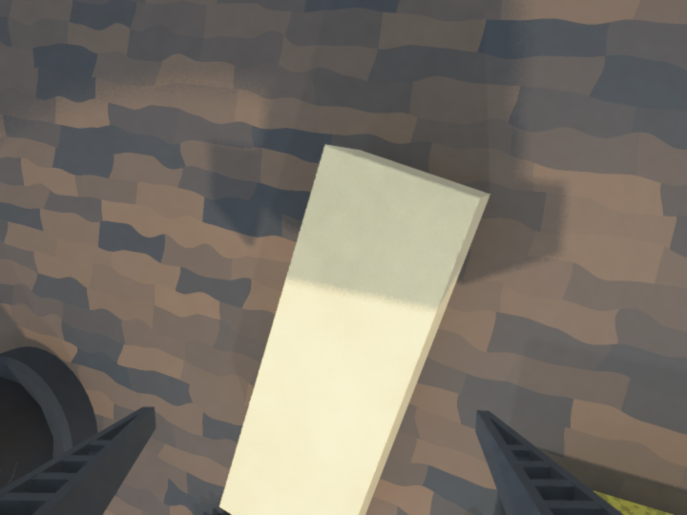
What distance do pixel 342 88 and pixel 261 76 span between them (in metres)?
0.038

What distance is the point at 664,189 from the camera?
171 mm

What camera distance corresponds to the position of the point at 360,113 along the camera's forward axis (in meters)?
0.205

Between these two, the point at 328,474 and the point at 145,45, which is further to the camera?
the point at 145,45

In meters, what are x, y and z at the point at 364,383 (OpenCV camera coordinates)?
(0.008, 0.045, 0.180)

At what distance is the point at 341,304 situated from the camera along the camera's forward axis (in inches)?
7.03

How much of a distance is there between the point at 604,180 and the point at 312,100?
0.118 metres

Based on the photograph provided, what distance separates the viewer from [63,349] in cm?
28.7

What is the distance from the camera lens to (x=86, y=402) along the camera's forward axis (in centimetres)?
28.3

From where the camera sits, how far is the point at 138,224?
0.254 m

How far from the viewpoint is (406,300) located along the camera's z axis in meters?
0.170

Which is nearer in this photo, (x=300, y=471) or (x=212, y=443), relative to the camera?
(x=300, y=471)

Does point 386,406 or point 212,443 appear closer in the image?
point 386,406

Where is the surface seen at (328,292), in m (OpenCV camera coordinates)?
(-0.005, 0.013, 0.180)

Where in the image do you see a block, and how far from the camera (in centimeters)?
(349, 334), 17.9 centimeters

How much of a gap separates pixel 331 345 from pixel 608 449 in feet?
0.370

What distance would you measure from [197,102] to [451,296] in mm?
145

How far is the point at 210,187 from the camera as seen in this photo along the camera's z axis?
0.236 m
